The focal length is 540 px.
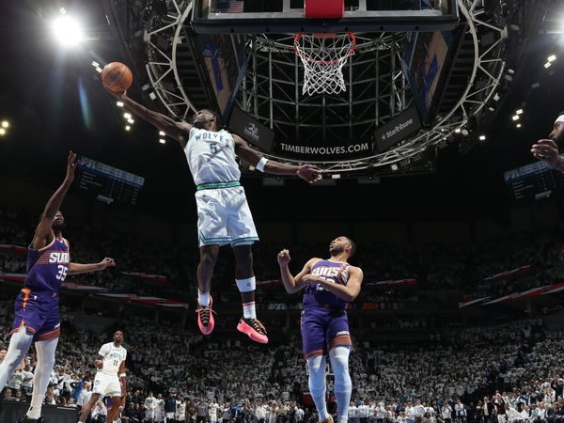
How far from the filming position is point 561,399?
53.8 ft

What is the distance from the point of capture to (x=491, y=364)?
82.1ft

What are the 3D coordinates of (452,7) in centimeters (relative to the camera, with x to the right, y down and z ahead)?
(248, -295, 773)

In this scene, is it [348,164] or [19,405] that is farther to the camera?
[348,164]

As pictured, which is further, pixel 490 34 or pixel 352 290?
pixel 490 34

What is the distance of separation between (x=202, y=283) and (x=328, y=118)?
18.6 metres

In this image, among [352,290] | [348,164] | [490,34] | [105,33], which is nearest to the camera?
[352,290]

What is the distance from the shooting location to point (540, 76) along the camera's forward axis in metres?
17.8

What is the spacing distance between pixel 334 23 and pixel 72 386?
530 inches

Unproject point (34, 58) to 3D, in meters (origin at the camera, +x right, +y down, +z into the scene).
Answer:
(-8.71, -5.38, 19.65)

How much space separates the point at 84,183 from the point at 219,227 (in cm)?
2331

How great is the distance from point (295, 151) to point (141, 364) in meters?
14.5

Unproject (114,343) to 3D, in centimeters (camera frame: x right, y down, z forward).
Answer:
(-293, 231, 964)

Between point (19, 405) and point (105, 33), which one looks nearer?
point (19, 405)

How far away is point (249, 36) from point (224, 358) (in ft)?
58.9

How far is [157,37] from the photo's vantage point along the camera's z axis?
507 inches

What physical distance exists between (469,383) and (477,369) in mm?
1419

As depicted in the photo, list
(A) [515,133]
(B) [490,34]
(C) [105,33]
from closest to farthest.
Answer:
(B) [490,34]
(C) [105,33]
(A) [515,133]

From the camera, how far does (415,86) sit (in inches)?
566

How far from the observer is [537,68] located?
17.6m

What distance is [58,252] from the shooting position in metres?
5.93

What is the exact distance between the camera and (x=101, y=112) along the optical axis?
23842 millimetres

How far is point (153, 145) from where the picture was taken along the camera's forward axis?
26.2 m
